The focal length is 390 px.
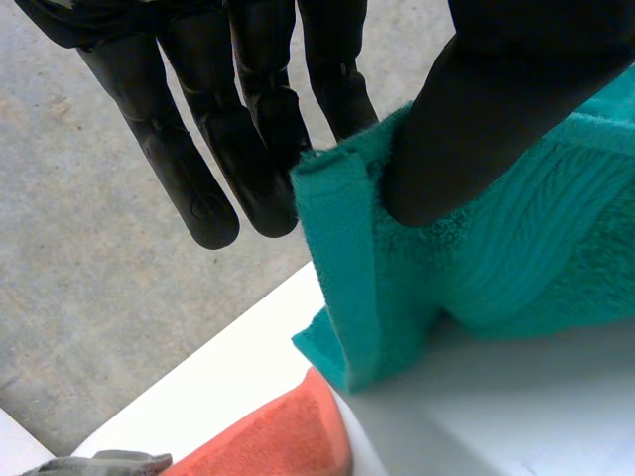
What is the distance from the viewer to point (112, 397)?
1.977 feet

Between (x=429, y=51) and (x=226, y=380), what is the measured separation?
68.3 cm

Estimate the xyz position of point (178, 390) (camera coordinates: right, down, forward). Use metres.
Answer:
(-0.200, 0.213, 0.553)

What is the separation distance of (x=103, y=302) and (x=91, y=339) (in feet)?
0.192

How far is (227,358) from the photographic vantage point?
0.545 metres

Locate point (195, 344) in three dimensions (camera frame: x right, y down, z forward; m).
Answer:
(-0.201, 0.170, 0.638)

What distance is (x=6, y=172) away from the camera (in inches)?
20.90

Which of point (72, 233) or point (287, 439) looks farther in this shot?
point (72, 233)

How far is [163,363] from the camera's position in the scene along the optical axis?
2.048ft

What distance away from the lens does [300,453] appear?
0.272 meters

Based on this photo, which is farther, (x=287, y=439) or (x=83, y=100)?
(x=83, y=100)

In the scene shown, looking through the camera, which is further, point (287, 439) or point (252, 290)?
point (252, 290)

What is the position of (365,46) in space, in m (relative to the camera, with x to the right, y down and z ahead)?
(0.085, -0.352, 0.699)

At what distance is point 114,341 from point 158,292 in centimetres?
9.9

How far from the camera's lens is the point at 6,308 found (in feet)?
1.795

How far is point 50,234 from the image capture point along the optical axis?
0.557 meters

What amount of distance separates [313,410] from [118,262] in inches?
16.87

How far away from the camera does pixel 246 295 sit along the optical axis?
66.1 centimetres

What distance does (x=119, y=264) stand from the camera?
0.593m

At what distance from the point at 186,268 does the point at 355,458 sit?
1.509 feet

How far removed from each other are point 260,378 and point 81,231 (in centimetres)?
35.3
